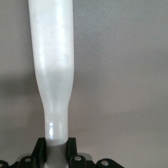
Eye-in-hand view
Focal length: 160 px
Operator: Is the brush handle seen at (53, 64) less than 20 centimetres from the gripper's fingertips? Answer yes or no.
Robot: Yes
